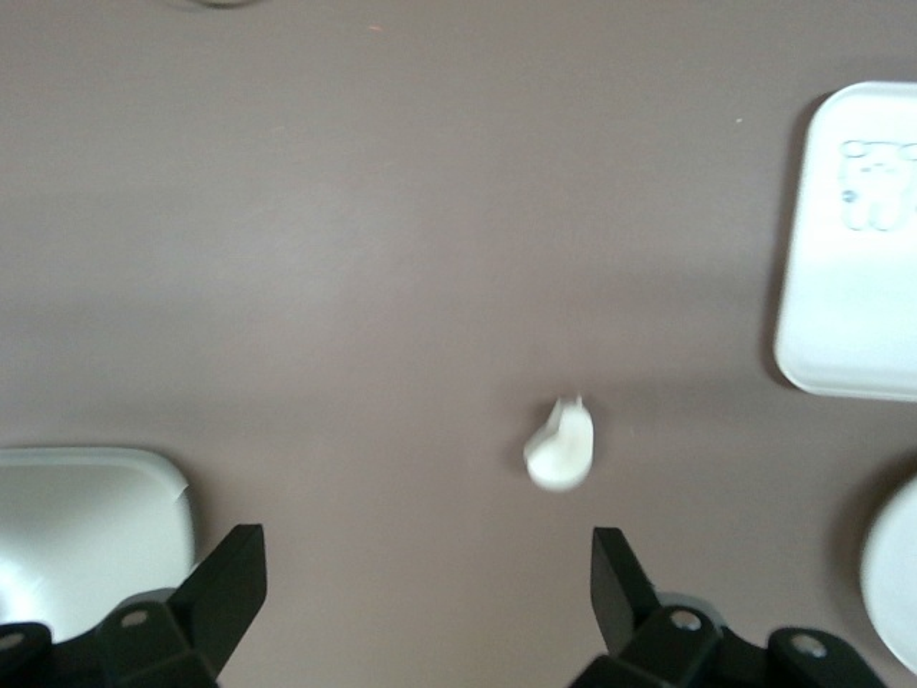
Operator: lateral offset of the bun from the end effector's fingertips.
(1) 84 millimeters right
(2) 84 millimeters left
Robot: 1
Operator: Depth to the bun, please.
(1) 1484 millimeters
(2) 788 millimeters
(3) 223 millimeters
(4) 419 millimeters
Robot: 4
Operator: alignment move for the tray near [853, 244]?
(1) 298 millimeters left; 119 millimeters down
(2) 298 millimeters right; 119 millimeters down
(3) 298 millimeters left; 119 millimeters up
(4) 298 millimeters right; 119 millimeters up
Robot: 4
Operator: Guess how far the tray is from the lens.
(1) 407 millimeters
(2) 746 millimeters
(3) 222 millimeters
(4) 1369 millimeters
Robot: 1
